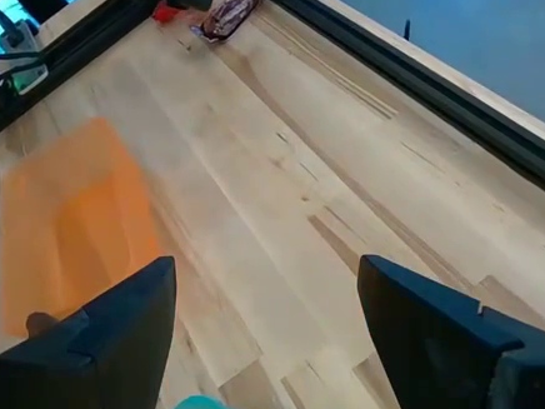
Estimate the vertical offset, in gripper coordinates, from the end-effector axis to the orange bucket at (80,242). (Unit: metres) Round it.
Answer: 0.13 metres down.
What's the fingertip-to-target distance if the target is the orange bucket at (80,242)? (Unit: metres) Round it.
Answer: Approx. 0.36 metres.
